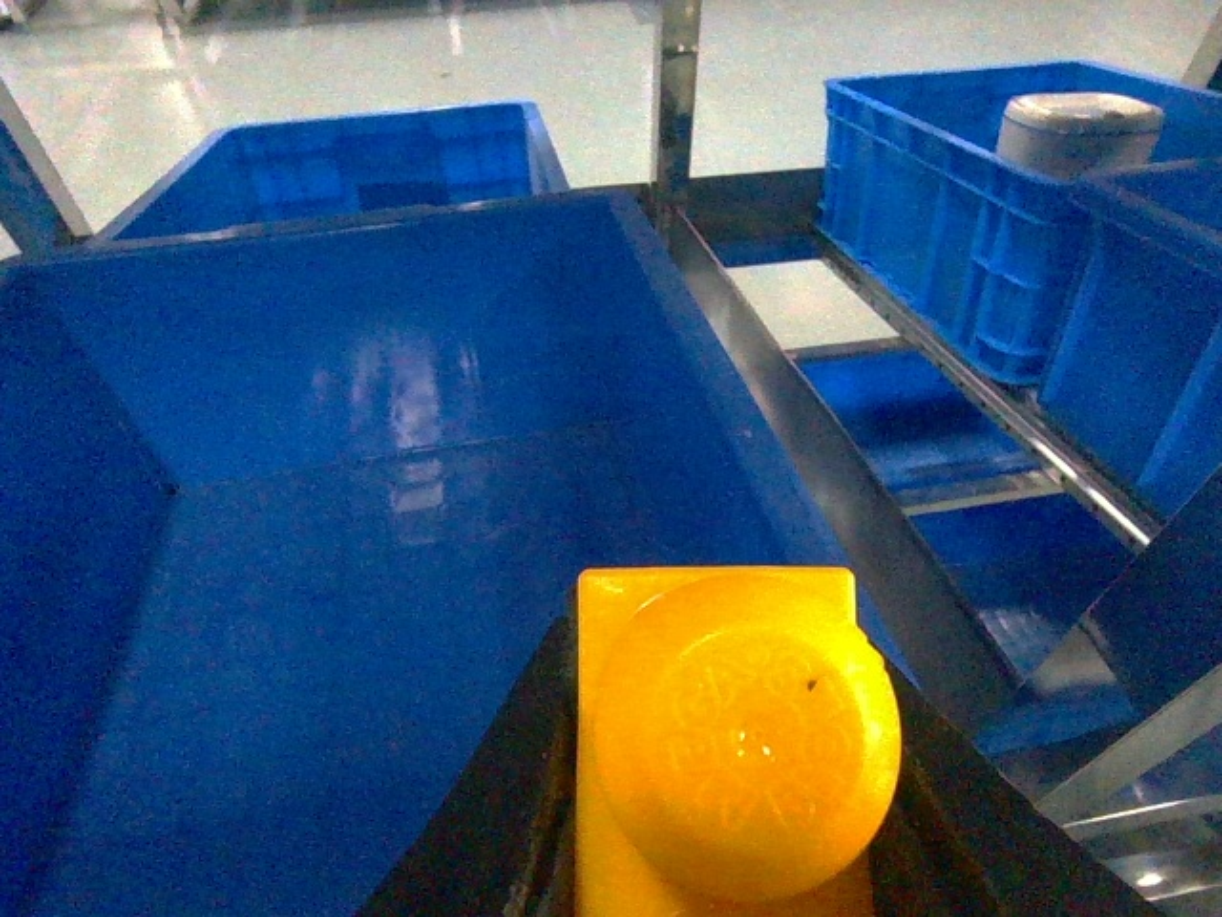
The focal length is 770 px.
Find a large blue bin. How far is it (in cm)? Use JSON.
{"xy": [319, 469], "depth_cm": 53.7}
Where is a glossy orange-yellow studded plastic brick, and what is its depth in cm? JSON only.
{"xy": [739, 717], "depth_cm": 6.5}
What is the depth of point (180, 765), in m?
0.376
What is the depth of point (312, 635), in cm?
43.3
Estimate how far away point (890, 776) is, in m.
0.067
